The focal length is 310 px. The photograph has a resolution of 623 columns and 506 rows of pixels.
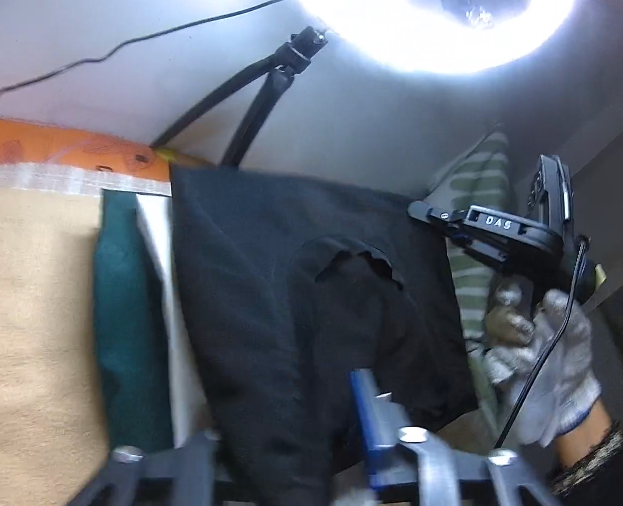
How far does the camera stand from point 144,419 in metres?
0.089

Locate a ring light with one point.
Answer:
(425,6)

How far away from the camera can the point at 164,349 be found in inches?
4.19

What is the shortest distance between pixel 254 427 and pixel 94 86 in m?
0.304

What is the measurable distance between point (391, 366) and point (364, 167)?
1.358ft

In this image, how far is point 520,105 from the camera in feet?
1.691

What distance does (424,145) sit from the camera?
528mm

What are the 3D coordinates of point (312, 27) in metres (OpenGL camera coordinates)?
(0.000, 0.198, -0.217)

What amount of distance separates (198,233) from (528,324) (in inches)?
9.58

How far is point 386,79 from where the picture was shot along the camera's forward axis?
14.47 inches

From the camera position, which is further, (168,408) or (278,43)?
(278,43)

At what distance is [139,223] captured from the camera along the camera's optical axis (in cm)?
12.9

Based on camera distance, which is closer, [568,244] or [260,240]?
[260,240]

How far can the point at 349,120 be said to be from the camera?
0.413 meters

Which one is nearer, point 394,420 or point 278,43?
point 394,420

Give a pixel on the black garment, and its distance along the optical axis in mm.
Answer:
(289, 267), 141 mm

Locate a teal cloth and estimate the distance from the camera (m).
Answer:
(128, 307), 0.110 m

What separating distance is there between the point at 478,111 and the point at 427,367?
52.8 cm

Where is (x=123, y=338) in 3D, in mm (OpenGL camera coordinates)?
(-74, -32, -102)

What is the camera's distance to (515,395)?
0.197 m
